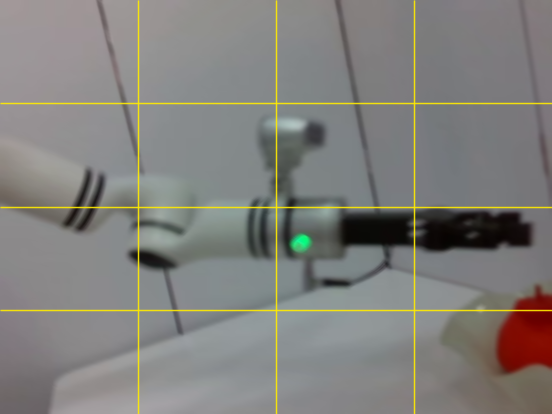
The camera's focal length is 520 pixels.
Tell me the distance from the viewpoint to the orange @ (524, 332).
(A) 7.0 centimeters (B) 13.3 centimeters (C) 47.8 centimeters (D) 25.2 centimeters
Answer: C
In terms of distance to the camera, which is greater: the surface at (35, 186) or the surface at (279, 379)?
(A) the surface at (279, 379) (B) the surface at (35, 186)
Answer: A
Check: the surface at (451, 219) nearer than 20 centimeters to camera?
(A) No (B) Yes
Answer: A
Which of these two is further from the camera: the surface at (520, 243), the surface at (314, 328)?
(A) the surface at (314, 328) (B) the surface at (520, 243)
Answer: A
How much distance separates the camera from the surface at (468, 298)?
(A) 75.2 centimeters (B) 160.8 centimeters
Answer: A
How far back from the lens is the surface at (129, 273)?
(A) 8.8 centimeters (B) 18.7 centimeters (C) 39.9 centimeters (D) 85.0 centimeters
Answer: D
